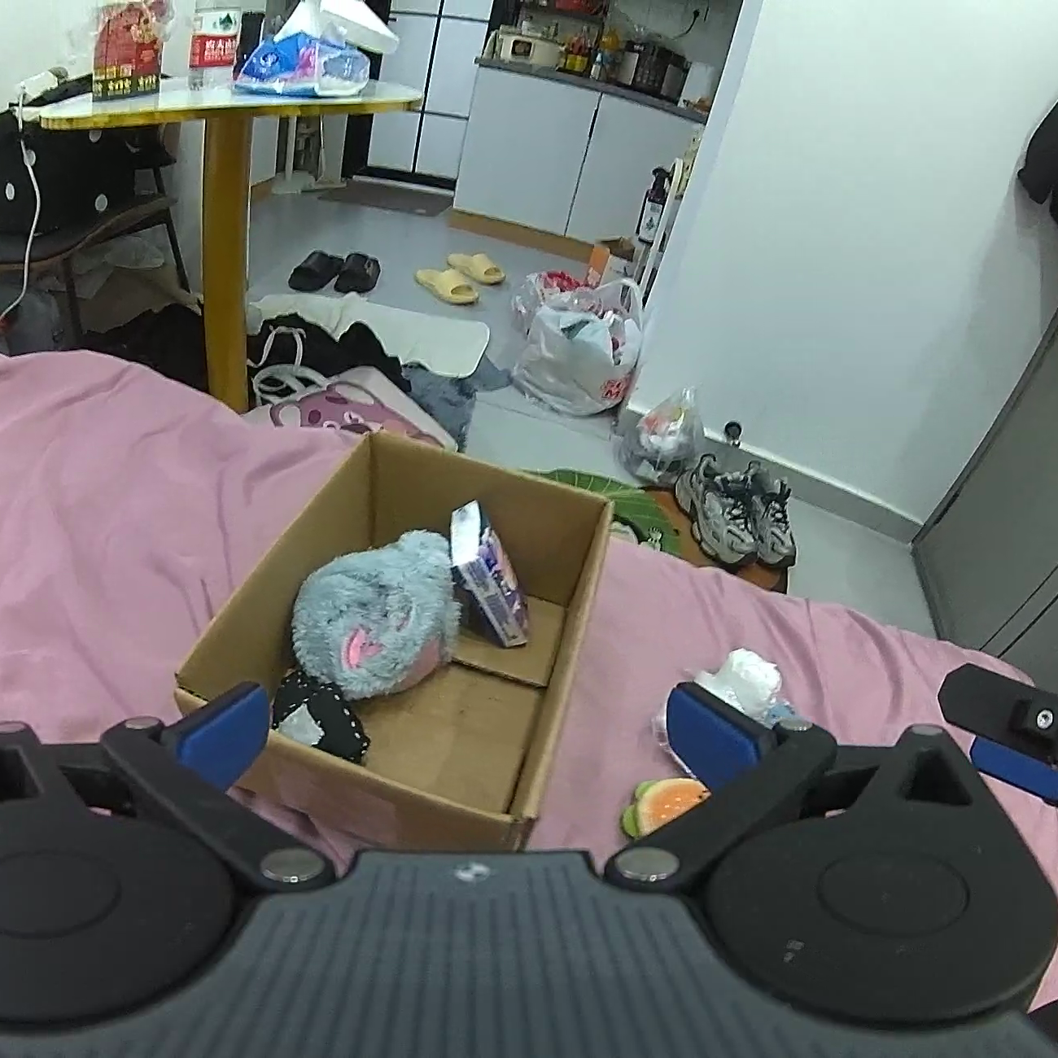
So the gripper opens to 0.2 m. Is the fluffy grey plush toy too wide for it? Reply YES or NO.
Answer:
NO
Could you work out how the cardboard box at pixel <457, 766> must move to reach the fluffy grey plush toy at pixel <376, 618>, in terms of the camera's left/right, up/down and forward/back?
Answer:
left by 0.041 m; up by 0.080 m; back by 0.000 m
